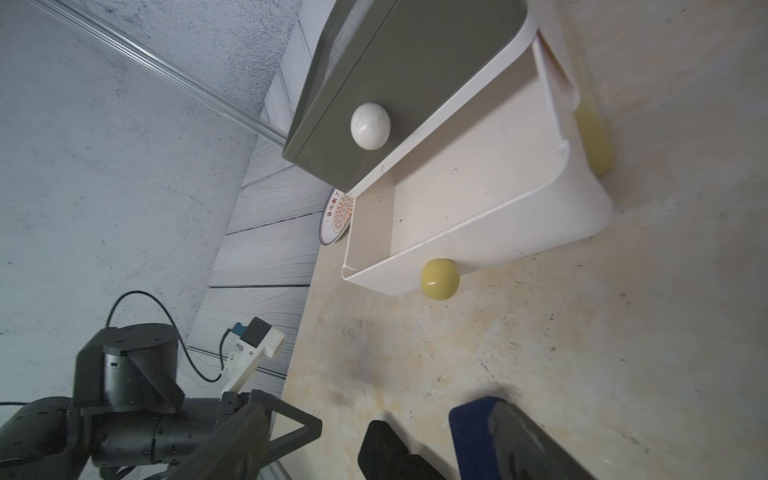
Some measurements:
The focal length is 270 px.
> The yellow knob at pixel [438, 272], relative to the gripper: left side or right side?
right
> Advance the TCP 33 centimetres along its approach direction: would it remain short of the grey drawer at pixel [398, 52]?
no
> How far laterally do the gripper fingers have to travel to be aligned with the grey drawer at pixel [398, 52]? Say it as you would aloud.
right one centimetre
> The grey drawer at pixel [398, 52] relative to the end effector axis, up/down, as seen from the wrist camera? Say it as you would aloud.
up twelve centimetres
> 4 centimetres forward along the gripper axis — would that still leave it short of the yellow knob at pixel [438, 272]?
yes
